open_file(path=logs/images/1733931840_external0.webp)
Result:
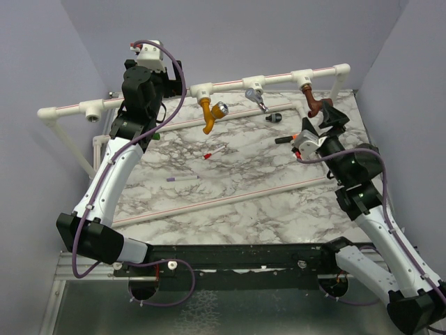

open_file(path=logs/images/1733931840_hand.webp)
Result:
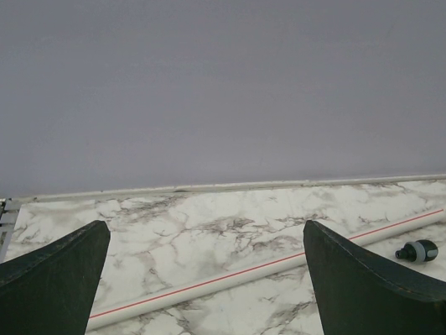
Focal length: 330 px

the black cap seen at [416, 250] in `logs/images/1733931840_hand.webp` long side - 7.0 cm.
